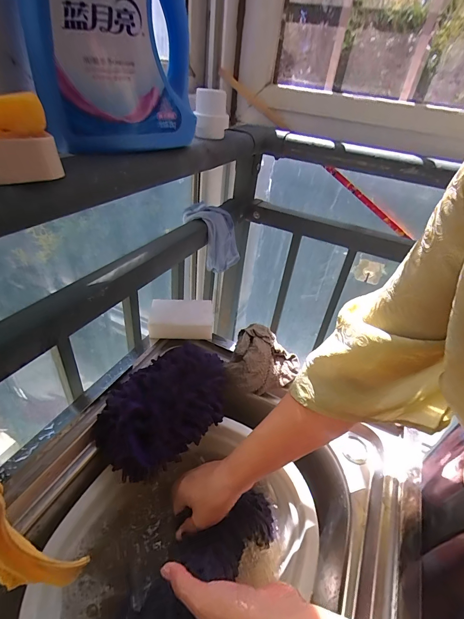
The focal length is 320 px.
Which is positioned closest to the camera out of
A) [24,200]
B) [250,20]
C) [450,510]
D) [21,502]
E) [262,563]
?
[24,200]

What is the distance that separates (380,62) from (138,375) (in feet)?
2.25

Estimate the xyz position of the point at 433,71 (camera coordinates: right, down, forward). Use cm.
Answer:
(35.3, -41.6, 55.3)

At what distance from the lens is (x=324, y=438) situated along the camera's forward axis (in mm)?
335

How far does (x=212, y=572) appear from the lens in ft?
1.10

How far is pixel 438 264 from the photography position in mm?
234

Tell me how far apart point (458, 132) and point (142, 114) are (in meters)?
0.63

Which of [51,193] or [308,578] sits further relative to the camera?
[308,578]

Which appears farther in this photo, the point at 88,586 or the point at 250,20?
the point at 250,20

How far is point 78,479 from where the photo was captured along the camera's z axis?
38.2cm

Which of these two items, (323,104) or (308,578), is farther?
(323,104)

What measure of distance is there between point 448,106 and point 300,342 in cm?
70.0

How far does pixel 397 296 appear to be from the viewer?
272 millimetres

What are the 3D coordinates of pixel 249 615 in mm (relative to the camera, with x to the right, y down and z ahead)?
(14, 241, 249)

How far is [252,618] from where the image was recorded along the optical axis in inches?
9.74

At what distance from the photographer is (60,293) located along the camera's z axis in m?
0.40

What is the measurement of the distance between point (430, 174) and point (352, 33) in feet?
0.97

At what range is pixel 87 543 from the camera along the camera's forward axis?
14.55 inches

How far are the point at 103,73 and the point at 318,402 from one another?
40.3 centimetres

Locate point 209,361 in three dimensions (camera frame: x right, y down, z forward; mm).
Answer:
(-33, 78, 472)

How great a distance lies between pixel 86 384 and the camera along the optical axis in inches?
29.23

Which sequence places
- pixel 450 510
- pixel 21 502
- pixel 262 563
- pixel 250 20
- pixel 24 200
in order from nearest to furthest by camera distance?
pixel 24 200 < pixel 450 510 < pixel 21 502 < pixel 262 563 < pixel 250 20

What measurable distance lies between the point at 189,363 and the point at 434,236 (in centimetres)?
32.7
